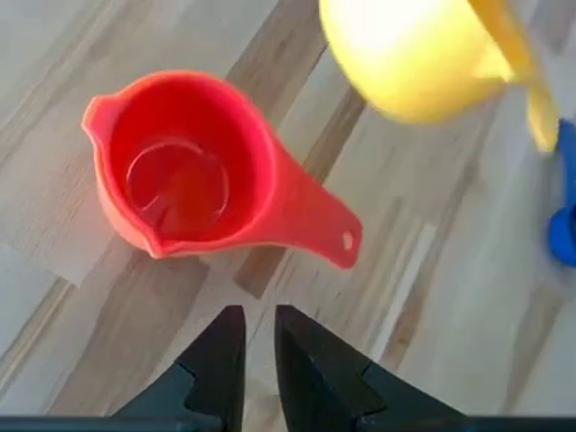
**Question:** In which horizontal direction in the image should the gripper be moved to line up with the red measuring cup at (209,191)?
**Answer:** Left.

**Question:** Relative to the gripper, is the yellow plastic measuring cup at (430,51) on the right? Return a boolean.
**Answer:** True

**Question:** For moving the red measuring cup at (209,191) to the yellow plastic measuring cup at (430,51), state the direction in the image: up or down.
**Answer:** Up.

